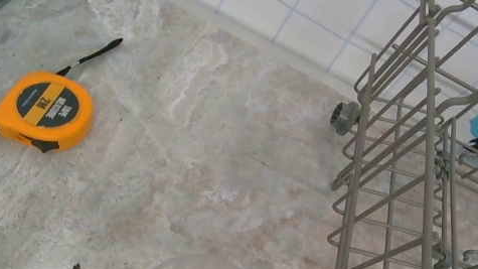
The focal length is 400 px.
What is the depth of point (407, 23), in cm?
40.8
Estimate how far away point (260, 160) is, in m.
0.368
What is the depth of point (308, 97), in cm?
43.2
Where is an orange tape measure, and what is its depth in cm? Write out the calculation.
Pixel: (46, 111)
Edges: (49, 72), (77, 143)
Size in the image = sqrt((77 - 49)**2 + (143 - 72)**2) = 76 px
Real size ~ 6.0 cm
Depth = focal length * real size / size in the image = 400 * 6.0 / 76 = 31.6 cm
